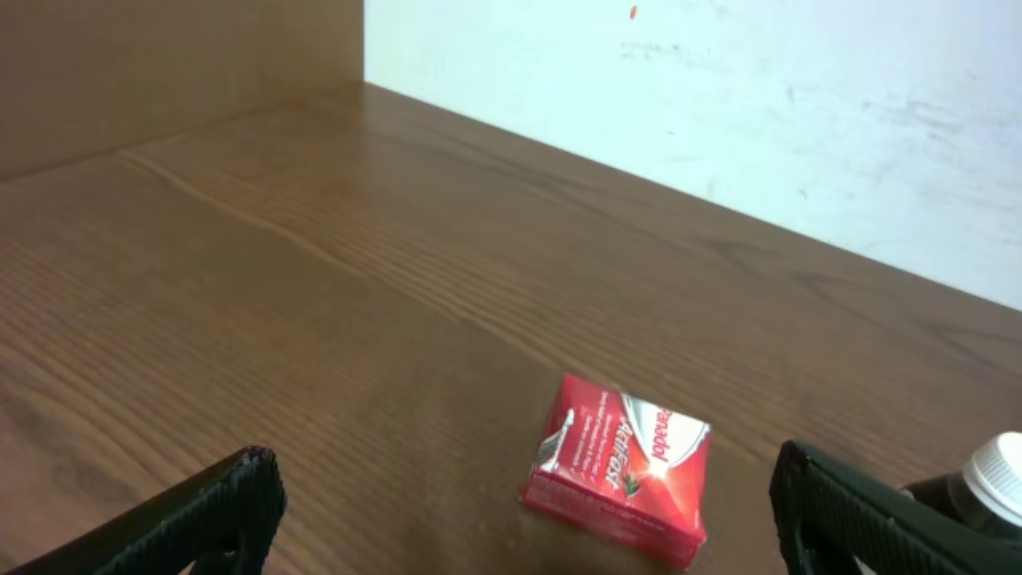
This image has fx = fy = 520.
In camera coordinates, the red box at pixel (618,468) has a depth of 24.9cm.
The real width of the red box at pixel (618,468) is roughly 7.8cm.
The camera sees the dark bottle at pixel (974,494) at a depth of 19.4cm.
